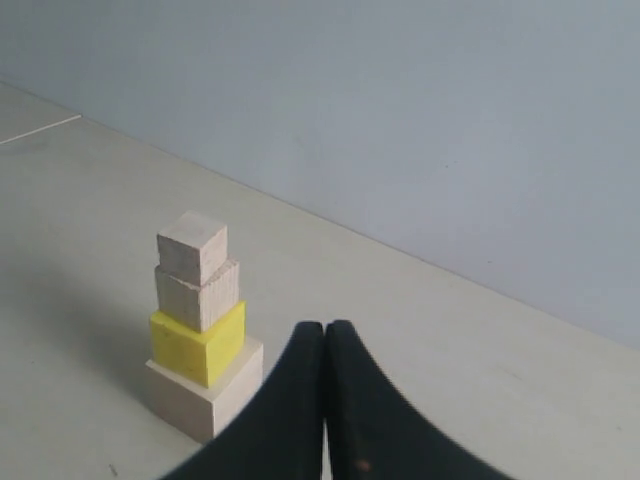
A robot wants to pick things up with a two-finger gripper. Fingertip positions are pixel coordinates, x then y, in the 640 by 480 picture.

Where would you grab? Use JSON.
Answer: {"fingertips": [[146, 260], [239, 254]]}

